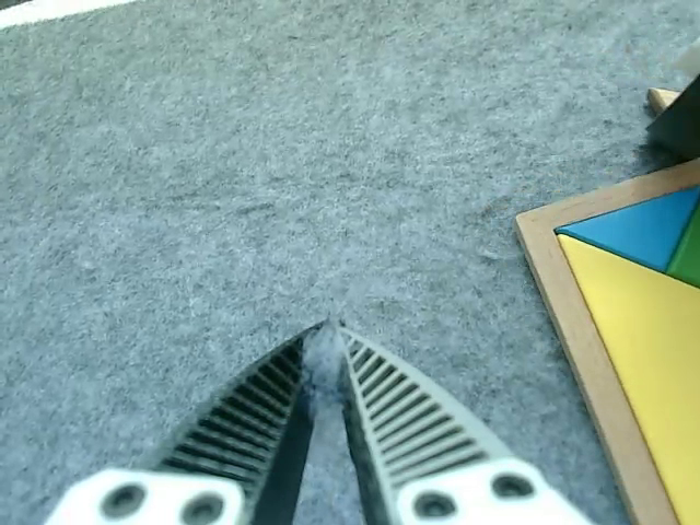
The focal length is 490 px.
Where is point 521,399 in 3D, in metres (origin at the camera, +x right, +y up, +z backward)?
(0.055, -0.044, -0.158)

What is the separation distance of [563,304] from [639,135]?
74mm

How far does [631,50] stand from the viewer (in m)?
0.196

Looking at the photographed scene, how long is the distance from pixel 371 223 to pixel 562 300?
7.6 centimetres

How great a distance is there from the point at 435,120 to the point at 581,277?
8.9cm

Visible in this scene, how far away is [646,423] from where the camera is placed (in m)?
0.141

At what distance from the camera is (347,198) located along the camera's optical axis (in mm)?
206

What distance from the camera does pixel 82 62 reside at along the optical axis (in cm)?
29.7

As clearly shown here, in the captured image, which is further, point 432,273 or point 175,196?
point 175,196

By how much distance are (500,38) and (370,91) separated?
0.198 feet

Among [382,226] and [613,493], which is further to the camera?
[382,226]

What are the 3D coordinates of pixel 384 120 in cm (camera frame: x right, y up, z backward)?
(1.5, 6.2, -21.6)

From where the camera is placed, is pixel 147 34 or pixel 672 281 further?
pixel 147 34

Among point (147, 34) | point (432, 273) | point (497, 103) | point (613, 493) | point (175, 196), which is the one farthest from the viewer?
point (147, 34)

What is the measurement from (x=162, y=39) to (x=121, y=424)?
211 mm

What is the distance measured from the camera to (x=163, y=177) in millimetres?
241

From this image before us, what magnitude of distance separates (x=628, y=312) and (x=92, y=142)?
10.34 inches

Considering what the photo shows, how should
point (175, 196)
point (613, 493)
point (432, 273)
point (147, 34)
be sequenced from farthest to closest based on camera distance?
point (147, 34)
point (175, 196)
point (432, 273)
point (613, 493)

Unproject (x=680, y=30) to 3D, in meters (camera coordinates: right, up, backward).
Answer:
(0.131, 0.092, -0.194)

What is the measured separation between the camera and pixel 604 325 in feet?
0.506

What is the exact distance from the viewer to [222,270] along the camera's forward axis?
8.25 inches

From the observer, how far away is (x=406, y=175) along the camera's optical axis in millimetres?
202

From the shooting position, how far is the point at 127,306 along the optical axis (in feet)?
0.708
